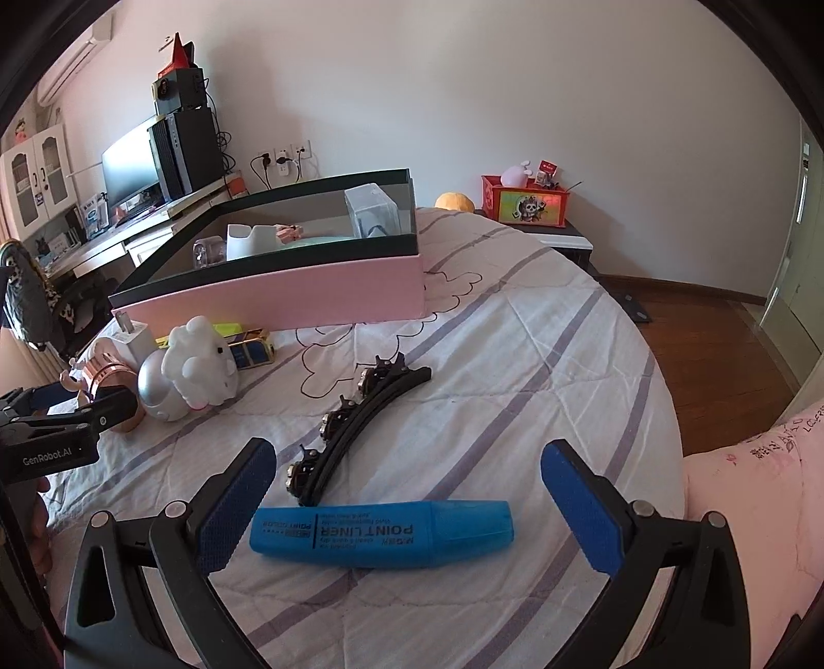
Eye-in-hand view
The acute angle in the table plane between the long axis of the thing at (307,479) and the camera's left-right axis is 55 deg.
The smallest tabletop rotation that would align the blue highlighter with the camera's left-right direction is 2 deg.
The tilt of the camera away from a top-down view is 51 deg.
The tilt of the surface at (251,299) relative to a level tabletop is 89 deg.
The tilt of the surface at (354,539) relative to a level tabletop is 4 deg.
